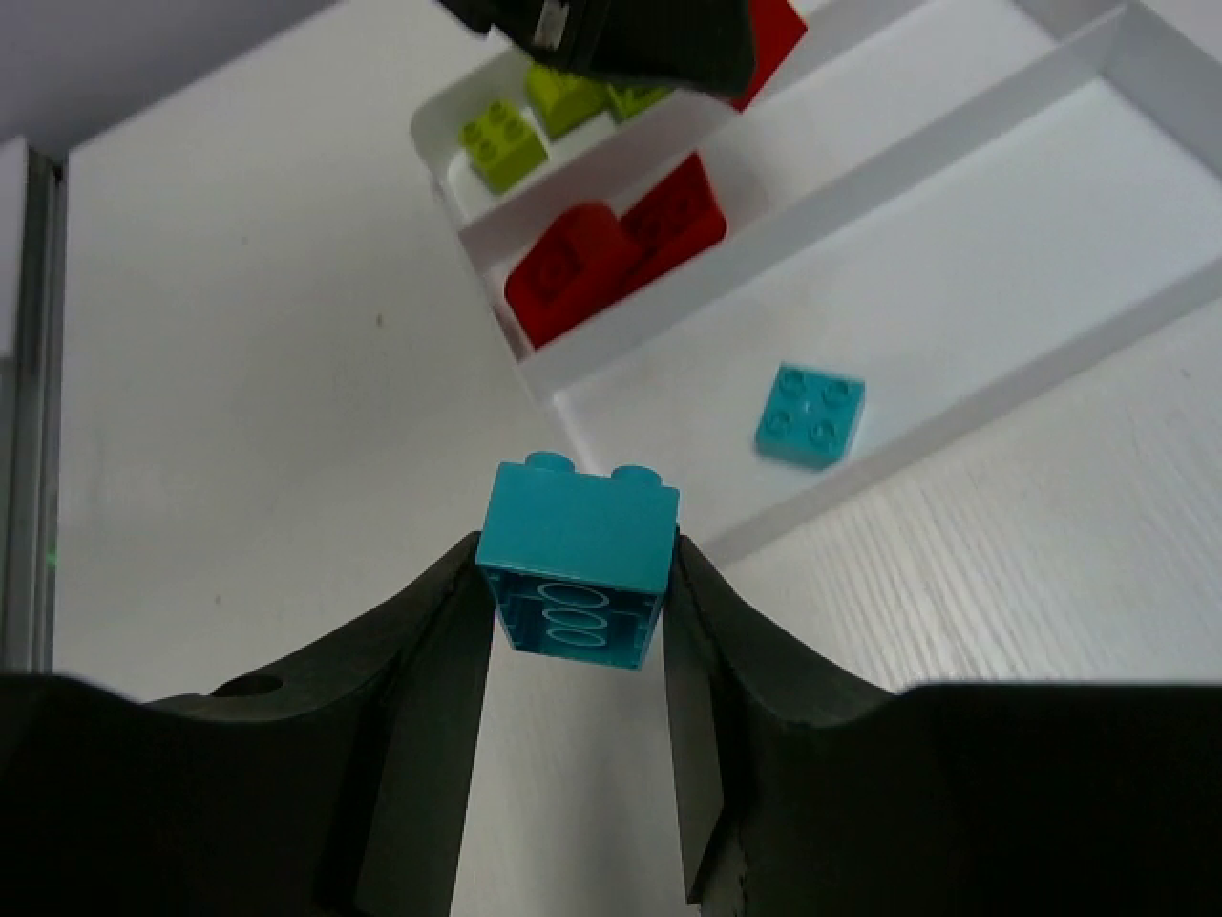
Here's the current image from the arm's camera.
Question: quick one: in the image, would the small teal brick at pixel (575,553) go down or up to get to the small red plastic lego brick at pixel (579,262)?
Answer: Up.

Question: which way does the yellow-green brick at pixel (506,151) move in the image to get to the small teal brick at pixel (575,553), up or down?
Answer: Down.

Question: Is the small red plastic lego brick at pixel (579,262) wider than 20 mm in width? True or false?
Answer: True.

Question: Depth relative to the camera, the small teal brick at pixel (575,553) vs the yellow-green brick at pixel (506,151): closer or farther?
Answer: Closer.

